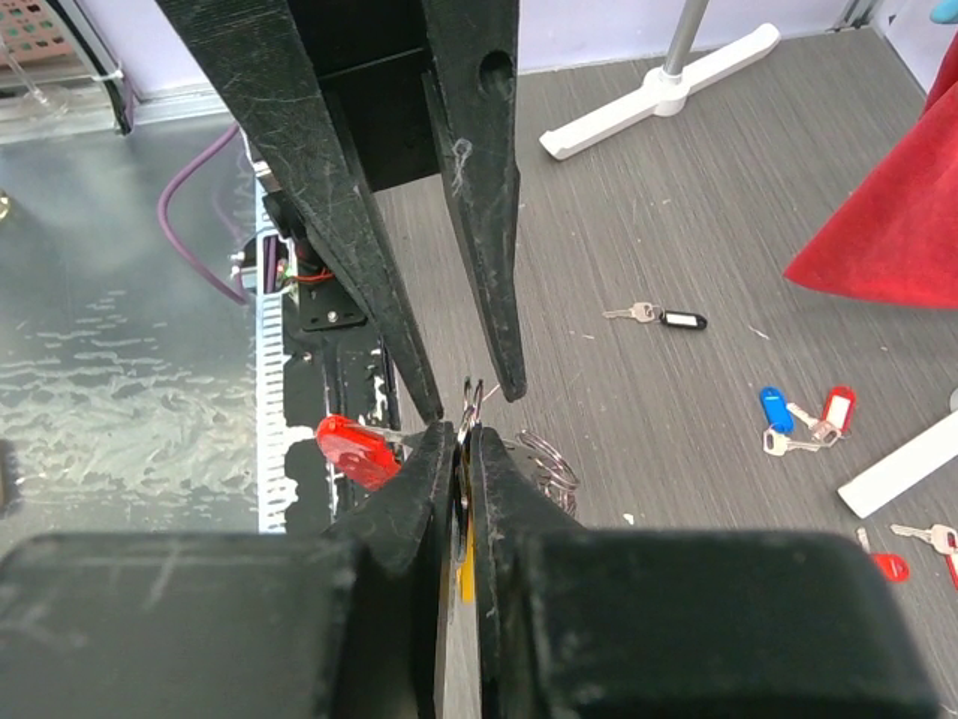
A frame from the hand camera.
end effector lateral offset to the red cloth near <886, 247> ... 30cm to the right
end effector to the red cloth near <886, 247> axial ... 25cm
